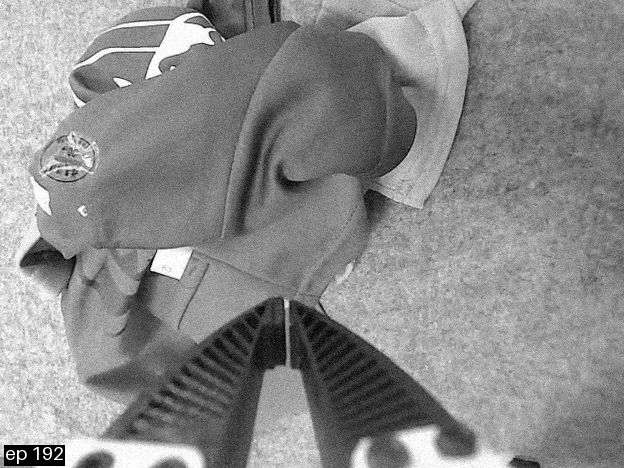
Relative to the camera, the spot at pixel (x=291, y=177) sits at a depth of 18.8 centimeters.
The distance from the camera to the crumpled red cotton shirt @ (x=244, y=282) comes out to 22.3 centimeters.
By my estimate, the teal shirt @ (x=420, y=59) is 22.1 centimeters from the camera.
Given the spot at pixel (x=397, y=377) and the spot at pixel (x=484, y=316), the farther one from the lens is the spot at pixel (x=484, y=316).
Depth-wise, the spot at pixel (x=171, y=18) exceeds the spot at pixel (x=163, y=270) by 4.7 centimeters.
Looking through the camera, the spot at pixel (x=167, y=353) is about 27.8 centimeters away.
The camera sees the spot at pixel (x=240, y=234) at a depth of 20.0 centimeters.
